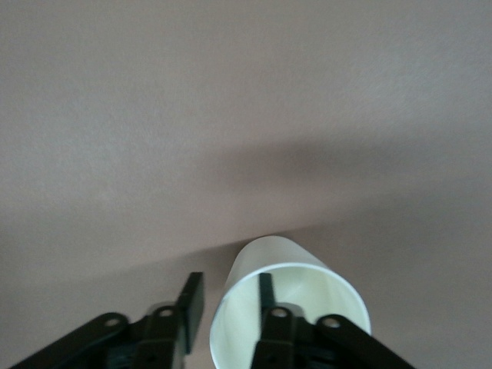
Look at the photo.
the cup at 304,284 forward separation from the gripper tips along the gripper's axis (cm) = 5.4
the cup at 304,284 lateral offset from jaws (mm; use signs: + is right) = +52
